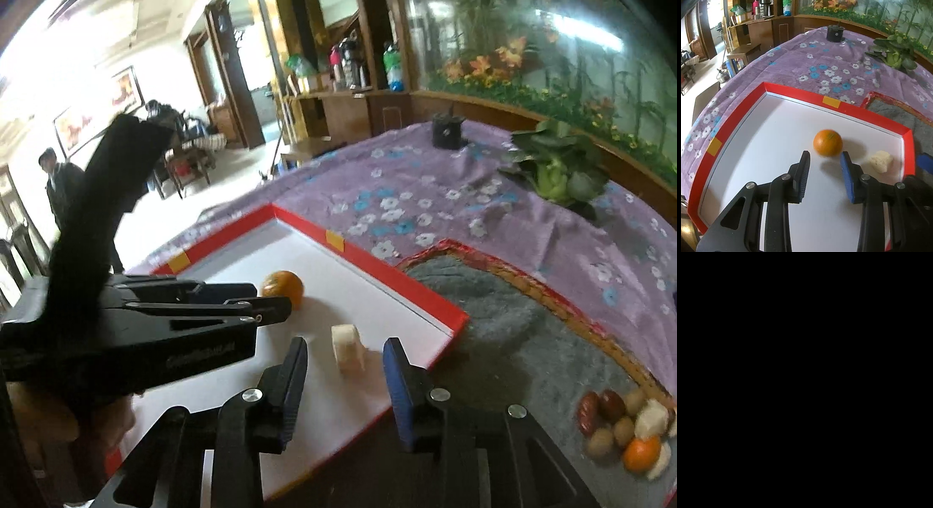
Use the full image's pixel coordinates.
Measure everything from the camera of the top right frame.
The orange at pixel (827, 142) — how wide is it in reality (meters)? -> about 0.033 m
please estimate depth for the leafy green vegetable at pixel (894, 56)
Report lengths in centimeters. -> about 28.1 cm
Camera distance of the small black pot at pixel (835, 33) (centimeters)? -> about 33.7 cm
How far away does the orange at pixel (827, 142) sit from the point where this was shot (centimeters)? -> about 12.5 cm
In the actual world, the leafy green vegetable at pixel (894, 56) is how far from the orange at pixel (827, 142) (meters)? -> about 0.358 m
